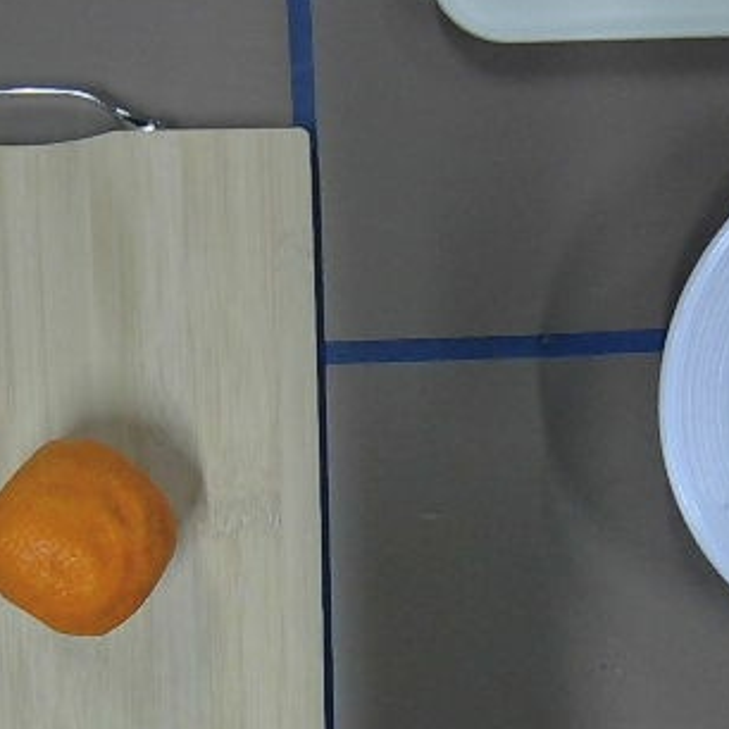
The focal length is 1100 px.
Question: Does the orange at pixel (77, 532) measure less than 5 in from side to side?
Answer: yes

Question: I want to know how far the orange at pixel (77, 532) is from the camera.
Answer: around 40.8 cm

